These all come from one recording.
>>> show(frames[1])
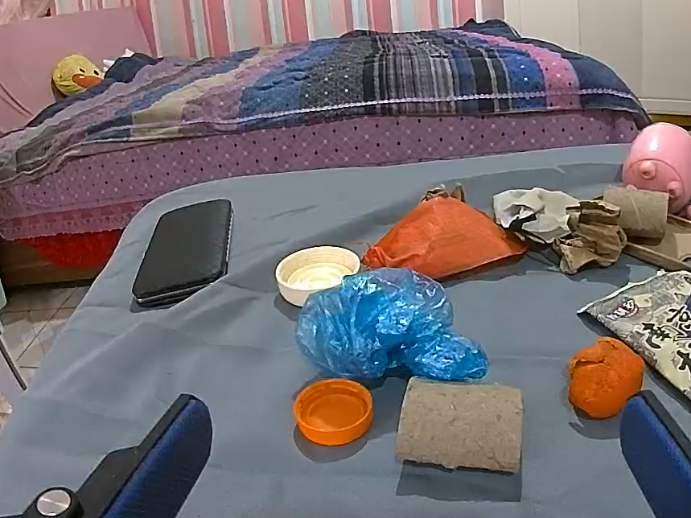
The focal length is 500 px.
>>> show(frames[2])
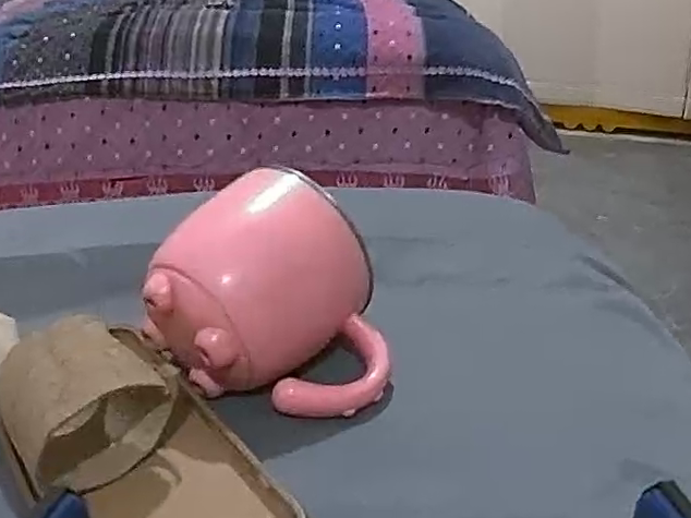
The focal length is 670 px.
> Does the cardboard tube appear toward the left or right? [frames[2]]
Left
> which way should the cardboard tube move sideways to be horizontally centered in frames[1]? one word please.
Left
